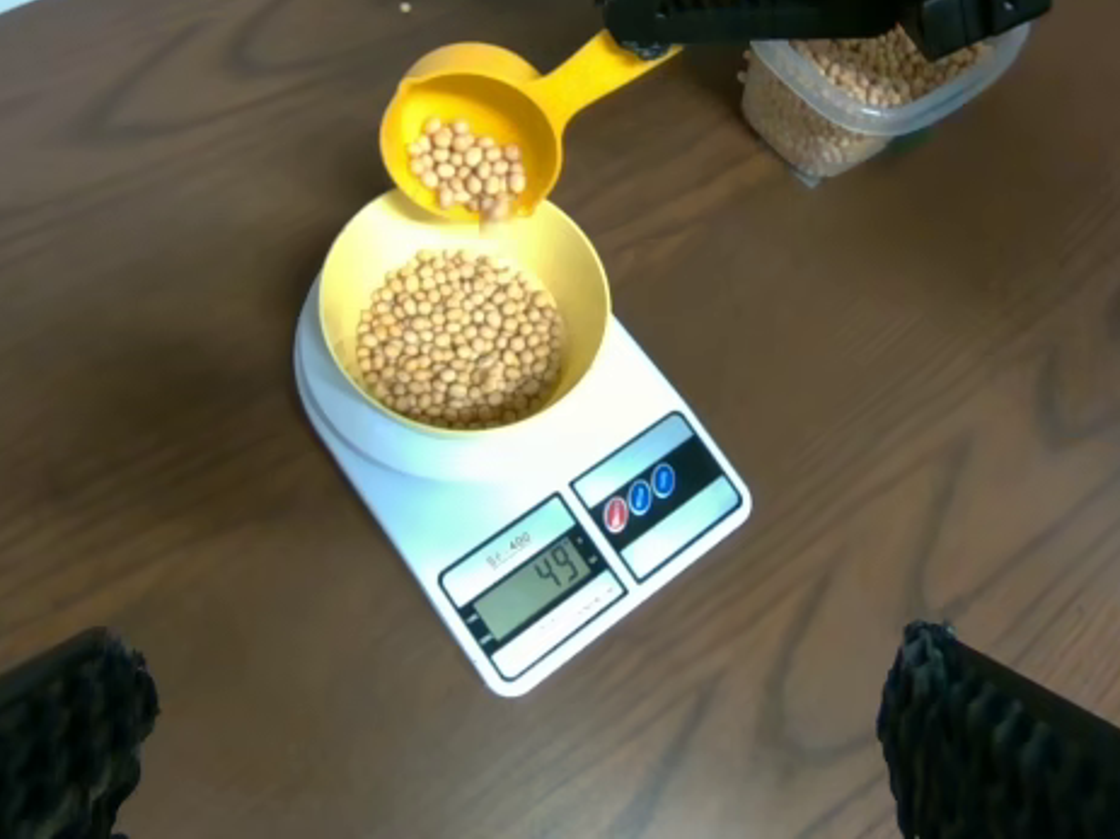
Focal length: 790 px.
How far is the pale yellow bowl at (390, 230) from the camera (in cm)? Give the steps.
Real size ≈ 11.8 cm
Edge pixels: (320, 306), (605, 325)
Size in the image = sqrt((605 - 320)^2 + (325 - 306)^2) = 286 px
Depth = focal length * real size / size in the image = 790 * 11.8 / 286 = 32.6 cm
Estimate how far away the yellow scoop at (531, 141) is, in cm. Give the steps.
Real size ≈ 4.9 cm
Edge pixels: (525, 60), (537, 205)
Size in the image = sqrt((537 - 525)^2 + (205 - 60)^2) = 145 px
Depth = focal length * real size / size in the image = 790 * 4.9 / 145 = 26.7 cm
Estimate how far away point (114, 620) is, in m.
0.337
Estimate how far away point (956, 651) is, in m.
0.089
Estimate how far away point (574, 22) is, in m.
0.503
